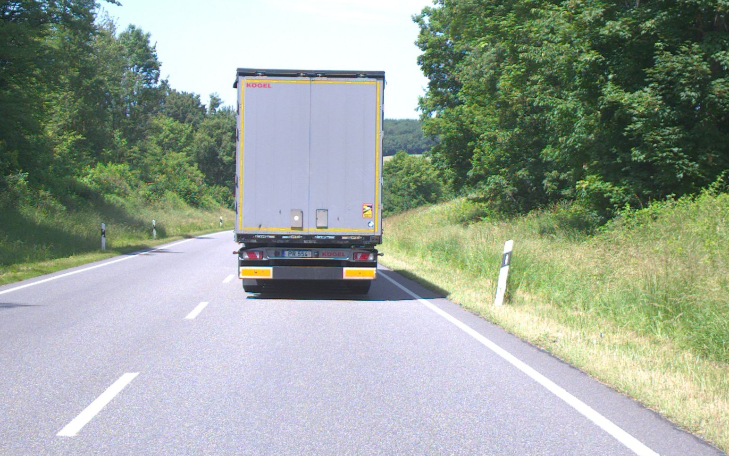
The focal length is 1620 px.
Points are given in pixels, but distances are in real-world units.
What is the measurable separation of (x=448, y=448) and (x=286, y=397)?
3.11 m

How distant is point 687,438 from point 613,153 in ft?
98.4

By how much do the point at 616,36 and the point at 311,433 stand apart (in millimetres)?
28270

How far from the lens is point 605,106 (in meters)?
42.9

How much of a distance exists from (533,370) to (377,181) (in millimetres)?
11327

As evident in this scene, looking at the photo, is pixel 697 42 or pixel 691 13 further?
pixel 697 42

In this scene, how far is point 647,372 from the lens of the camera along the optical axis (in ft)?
50.4

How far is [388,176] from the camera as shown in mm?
26969

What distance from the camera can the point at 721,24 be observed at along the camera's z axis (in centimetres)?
4099

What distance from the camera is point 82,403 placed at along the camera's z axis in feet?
41.9

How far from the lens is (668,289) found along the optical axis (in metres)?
21.2

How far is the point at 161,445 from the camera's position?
10481 mm

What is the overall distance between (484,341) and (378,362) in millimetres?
3117

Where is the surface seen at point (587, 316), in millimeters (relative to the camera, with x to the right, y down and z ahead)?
(3211, 1263, 23365)

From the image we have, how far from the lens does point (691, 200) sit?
38178 millimetres

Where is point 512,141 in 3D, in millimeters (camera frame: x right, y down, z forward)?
(5649, -3274, 62073)

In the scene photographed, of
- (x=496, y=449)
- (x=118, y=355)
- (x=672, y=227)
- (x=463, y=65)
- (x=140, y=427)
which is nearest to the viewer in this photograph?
(x=496, y=449)

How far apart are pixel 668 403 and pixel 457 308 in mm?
13659

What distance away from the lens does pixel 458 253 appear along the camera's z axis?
48.9 meters

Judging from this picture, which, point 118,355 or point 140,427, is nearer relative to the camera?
point 140,427

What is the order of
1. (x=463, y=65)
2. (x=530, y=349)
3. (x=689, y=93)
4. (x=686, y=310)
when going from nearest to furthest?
(x=530, y=349) → (x=686, y=310) → (x=689, y=93) → (x=463, y=65)

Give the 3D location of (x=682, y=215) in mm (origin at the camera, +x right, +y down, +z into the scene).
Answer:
(6787, -250, 34656)

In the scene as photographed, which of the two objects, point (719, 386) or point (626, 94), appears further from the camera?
point (626, 94)
